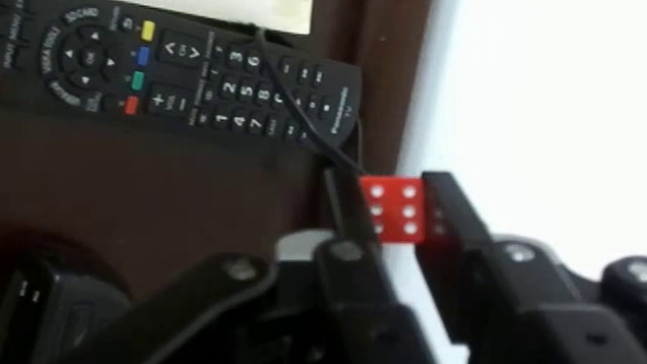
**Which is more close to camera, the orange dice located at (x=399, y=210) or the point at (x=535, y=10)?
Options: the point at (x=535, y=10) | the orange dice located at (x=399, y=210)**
the orange dice located at (x=399, y=210)

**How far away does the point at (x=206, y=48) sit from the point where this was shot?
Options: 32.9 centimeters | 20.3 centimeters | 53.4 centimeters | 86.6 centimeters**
32.9 centimeters

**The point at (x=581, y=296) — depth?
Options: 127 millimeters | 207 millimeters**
127 millimeters

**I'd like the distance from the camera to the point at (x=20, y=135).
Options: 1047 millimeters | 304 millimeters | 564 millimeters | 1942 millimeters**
304 millimeters

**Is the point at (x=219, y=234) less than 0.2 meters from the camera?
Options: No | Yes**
No

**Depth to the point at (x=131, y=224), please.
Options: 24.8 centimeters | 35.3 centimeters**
35.3 centimeters

